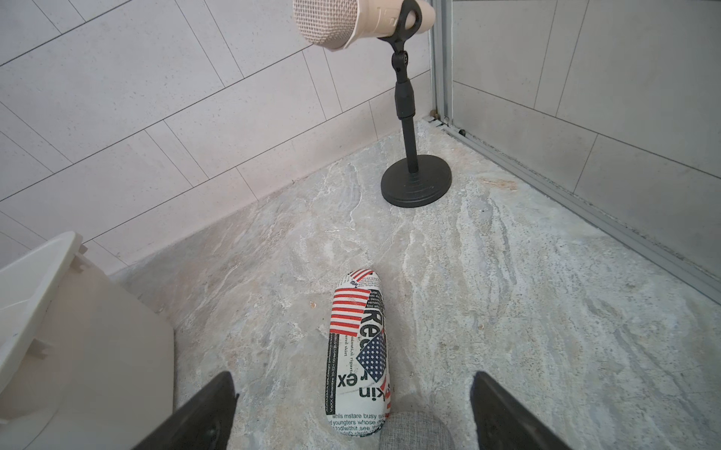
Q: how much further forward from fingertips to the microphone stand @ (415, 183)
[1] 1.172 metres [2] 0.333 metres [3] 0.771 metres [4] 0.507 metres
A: 2
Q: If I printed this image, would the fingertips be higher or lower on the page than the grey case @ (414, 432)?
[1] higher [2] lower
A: 1
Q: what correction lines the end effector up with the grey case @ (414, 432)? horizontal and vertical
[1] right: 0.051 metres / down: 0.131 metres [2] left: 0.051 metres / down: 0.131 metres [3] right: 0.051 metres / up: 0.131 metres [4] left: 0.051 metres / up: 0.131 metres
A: 1
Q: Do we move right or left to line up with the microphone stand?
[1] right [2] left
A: 1
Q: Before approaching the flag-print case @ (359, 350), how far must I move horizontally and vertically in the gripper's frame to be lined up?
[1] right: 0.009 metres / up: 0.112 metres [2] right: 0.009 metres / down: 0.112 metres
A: 2
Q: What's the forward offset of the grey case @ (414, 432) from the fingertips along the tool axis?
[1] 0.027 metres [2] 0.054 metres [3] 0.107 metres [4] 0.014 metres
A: 2
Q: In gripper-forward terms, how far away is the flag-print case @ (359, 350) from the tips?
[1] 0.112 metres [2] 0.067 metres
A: 1
